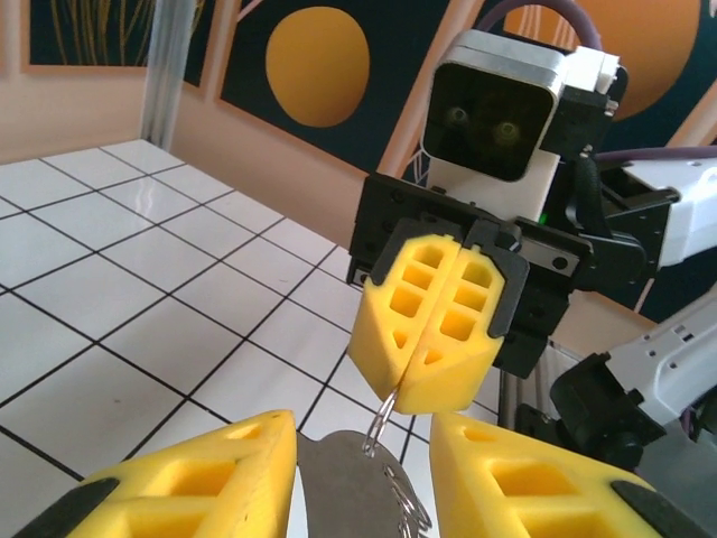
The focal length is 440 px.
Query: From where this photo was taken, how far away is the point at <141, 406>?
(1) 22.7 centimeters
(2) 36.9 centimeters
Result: 2
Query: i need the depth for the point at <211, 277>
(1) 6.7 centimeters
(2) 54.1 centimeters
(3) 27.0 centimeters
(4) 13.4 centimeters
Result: 2
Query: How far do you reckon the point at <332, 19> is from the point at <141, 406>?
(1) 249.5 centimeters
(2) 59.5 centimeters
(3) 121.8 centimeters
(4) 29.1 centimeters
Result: 2
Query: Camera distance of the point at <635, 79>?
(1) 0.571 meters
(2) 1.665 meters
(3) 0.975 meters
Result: 1
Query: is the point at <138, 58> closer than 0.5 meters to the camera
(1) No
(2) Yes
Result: 1
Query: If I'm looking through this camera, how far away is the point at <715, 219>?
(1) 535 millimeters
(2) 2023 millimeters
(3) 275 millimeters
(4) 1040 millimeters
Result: 3
